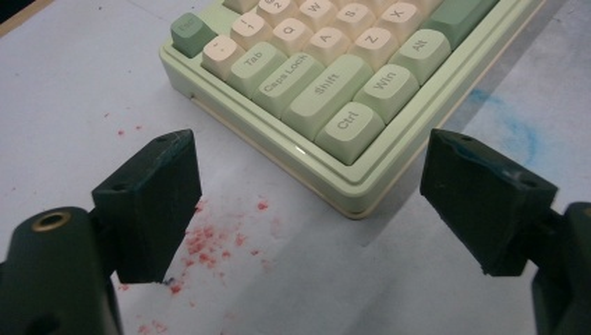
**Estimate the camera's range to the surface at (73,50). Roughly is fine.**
25 cm

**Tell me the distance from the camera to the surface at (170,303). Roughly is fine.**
13 cm

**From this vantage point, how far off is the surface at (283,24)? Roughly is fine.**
15 cm

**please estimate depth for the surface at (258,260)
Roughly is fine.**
13 cm

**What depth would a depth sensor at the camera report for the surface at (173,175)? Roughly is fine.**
8 cm

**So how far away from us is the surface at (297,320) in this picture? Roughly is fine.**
11 cm

